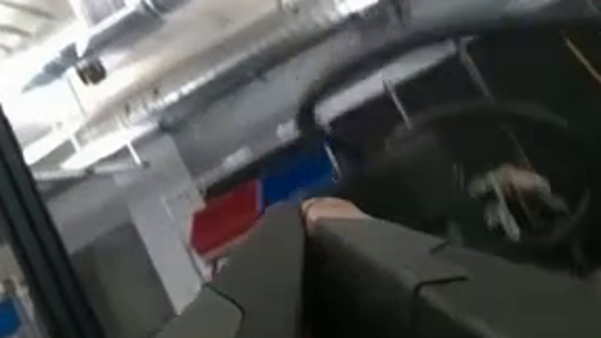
Question: Which lies at a shorter distance from the camera: pixel (415,290) or pixel (93,273)? Answer in a sentence.
Answer: Looking at pixel (415,290) and pixel (93,273), what sits nearer the lens is pixel (415,290).

Question: please estimate depth for pixel (148,240)
(Unit: m) Answer in a sentence.
Answer: Along the camera's viewing axis, pixel (148,240) is 5.16 m out.

Question: Range to pixel (101,276)? (Unit: m) Answer in a sentence.
Answer: From the lens, pixel (101,276) is about 5.03 m away.

Question: Please tell me the depth of pixel (78,127) as seen from the camera. (Unit: m) Answer in a sentence.
Answer: Judging by eye, pixel (78,127) is 5.04 m from the camera.

Question: Let me check the distance from pixel (93,273) to pixel (415,290). (Unit: m) Answer in a sentence.
Answer: The distance of pixel (93,273) from pixel (415,290) is about 5.26 m.

Question: Pixel (169,227) to pixel (101,276), how far? (Unit: m) Answer in a sentence.
Answer: In the real scene, pixel (169,227) and pixel (101,276) are separated by 0.61 m, point to point.

Question: If you stretched a string from pixel (148,240) straight to pixel (78,127), how long would it be? (Unit: m) Answer in a sentence.
Answer: The distance of pixel (148,240) from pixel (78,127) is about 1.02 m.

Question: What's the camera's distance to pixel (490,64)? (Unit: m) Answer in a sentence.
Answer: The range from the camera to pixel (490,64) is 4.57 m.

